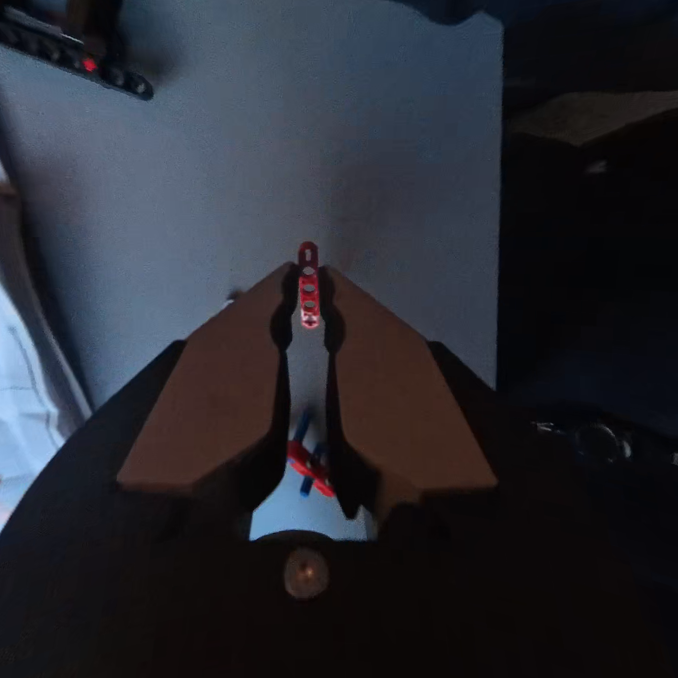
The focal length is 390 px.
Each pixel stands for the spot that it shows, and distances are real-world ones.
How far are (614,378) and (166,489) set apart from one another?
0.256 m

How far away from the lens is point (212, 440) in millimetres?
72

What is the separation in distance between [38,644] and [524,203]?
37.2 cm

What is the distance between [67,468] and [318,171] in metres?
0.146

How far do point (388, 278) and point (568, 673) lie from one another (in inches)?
5.96

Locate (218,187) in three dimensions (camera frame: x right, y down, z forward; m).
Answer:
(-0.054, -0.068, 0.160)

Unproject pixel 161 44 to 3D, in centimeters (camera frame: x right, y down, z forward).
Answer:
(-7.4, -12.2, 14.3)

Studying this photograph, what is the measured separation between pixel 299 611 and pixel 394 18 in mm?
204

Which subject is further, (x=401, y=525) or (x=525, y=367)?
(x=525, y=367)

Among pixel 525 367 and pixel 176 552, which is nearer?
pixel 176 552

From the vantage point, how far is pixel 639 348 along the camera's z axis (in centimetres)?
23.2

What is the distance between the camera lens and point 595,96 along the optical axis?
0.573 m

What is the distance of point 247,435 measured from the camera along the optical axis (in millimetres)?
73

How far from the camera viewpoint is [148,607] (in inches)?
1.90

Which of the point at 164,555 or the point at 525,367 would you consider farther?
the point at 525,367

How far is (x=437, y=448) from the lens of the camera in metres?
0.074

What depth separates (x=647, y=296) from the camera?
23.2 centimetres

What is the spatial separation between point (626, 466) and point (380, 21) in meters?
0.261

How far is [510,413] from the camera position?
8.1 centimetres

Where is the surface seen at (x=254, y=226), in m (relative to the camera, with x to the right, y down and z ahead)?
(-0.039, -0.052, 0.167)

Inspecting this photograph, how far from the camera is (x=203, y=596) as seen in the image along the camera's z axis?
50 mm
